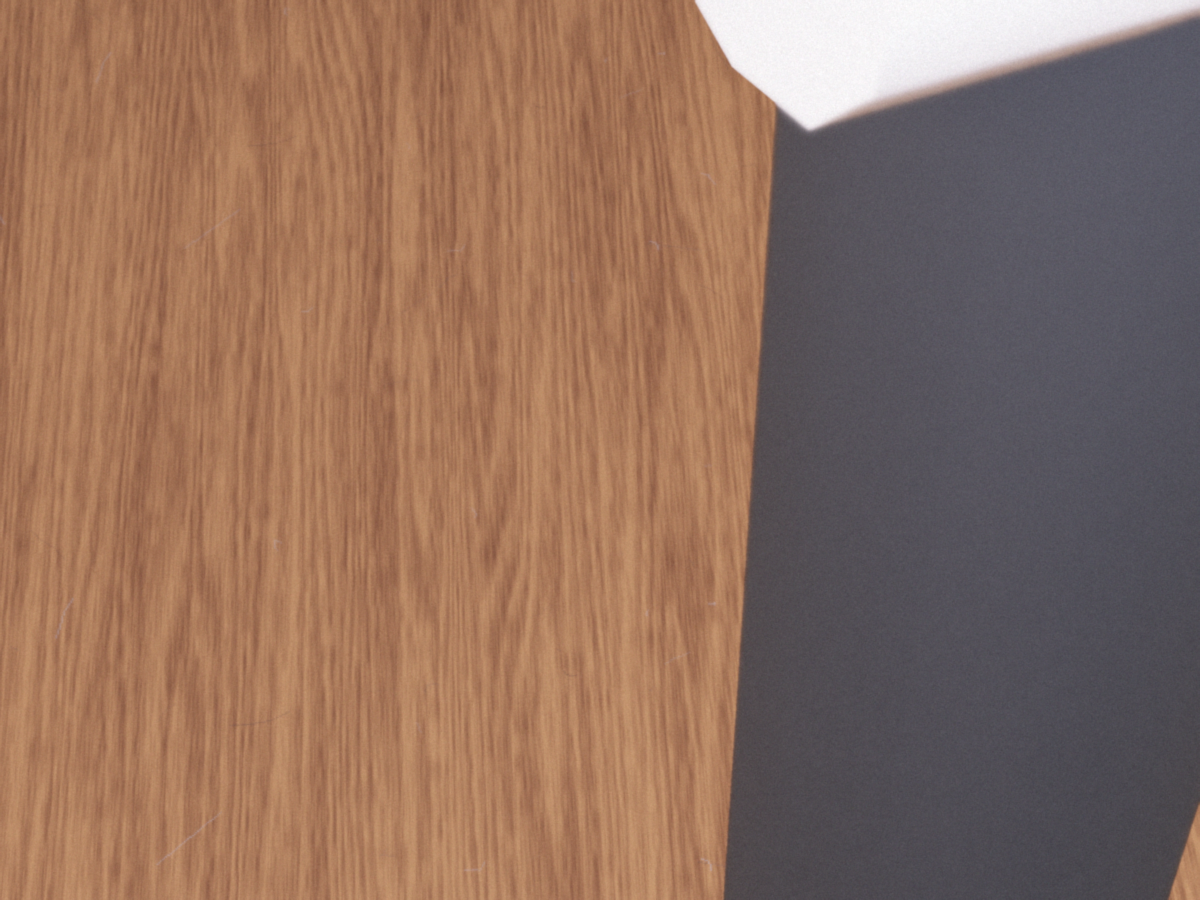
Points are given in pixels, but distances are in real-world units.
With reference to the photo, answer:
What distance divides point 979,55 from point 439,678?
0.730 meters

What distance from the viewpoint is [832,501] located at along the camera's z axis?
353mm

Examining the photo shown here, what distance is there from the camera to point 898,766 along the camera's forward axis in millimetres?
385

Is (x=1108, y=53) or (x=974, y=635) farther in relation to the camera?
(x=974, y=635)

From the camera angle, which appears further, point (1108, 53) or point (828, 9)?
point (1108, 53)

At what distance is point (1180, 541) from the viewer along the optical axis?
1.124 ft

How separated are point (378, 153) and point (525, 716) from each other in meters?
0.249

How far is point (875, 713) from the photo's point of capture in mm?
380

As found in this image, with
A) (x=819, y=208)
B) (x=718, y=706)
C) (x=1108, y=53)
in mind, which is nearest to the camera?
(x=1108, y=53)

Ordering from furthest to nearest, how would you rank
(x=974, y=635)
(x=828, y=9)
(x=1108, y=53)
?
1. (x=974, y=635)
2. (x=1108, y=53)
3. (x=828, y=9)

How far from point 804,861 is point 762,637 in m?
0.041

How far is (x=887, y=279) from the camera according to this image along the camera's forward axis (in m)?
0.316

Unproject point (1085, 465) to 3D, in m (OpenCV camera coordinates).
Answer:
(0.051, 0.002, 0.326)

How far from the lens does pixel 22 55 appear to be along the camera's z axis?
1.148 meters

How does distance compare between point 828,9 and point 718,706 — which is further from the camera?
point 718,706

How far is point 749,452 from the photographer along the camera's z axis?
102.0 cm

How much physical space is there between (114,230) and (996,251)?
0.818m

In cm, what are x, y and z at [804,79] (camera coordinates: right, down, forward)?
(1.7, -3.1, 26.4)

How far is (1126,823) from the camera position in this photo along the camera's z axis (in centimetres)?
39.9

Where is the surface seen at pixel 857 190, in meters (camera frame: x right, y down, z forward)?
(0.025, -0.026, 0.309)

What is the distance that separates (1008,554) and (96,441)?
2.362 ft

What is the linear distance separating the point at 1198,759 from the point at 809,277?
10.5cm

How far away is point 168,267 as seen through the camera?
1.079m
